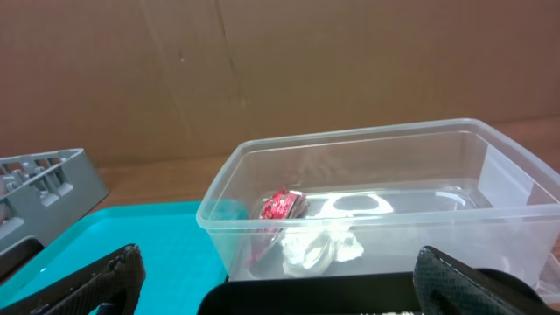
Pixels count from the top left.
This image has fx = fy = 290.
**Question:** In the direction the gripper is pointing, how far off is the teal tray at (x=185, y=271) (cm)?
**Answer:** 18.5 centimeters

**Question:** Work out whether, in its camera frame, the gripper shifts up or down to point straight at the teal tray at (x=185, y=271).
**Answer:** Down

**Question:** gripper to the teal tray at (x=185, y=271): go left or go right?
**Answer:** Left

